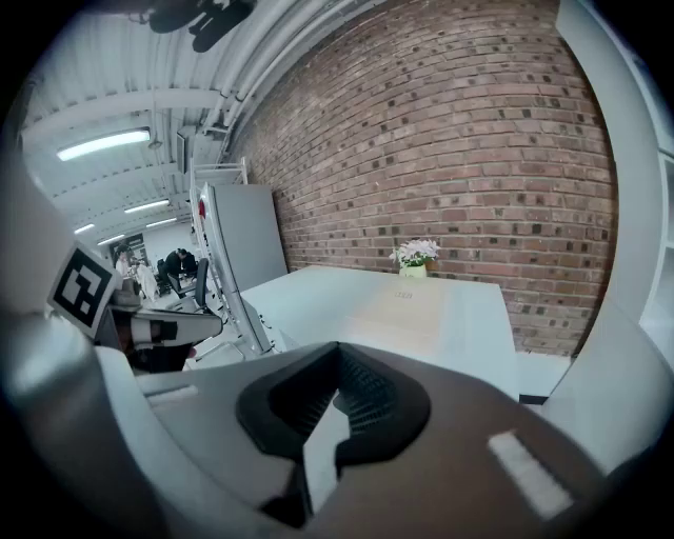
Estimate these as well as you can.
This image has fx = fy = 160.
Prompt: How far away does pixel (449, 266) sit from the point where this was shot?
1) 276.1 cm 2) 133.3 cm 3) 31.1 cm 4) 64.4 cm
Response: 4)

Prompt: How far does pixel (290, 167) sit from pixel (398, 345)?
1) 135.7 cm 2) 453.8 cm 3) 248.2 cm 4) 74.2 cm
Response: 1)

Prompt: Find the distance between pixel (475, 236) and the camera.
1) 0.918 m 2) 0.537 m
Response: 2)

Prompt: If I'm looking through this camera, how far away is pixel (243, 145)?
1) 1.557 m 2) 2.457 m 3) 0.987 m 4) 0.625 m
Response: 1)

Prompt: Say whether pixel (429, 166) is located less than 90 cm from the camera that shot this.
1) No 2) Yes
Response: 2)

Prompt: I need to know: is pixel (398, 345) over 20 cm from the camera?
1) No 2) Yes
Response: 2)

